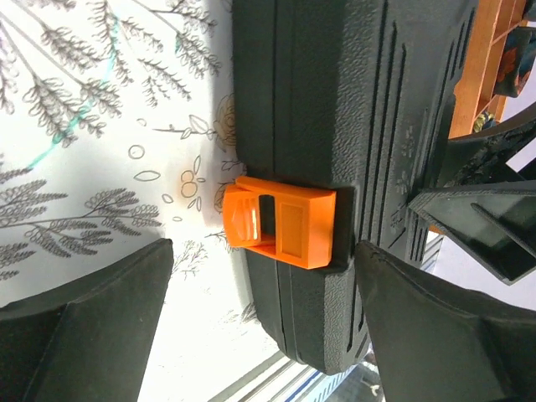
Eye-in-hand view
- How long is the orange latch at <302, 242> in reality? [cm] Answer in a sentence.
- The estimate for the length of the orange latch at <302, 242> is 5.0 centimeters.
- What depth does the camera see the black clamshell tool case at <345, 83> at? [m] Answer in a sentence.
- In camera coordinates, the black clamshell tool case at <345, 83> has a depth of 0.113 meters.
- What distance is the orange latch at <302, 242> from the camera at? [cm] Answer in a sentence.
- The z-distance from the camera to the orange latch at <302, 242> is 14.0 centimeters.
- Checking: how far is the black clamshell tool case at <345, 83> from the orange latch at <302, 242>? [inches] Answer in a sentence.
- The distance from the black clamshell tool case at <345, 83> to the orange latch at <302, 242> is 2.6 inches.
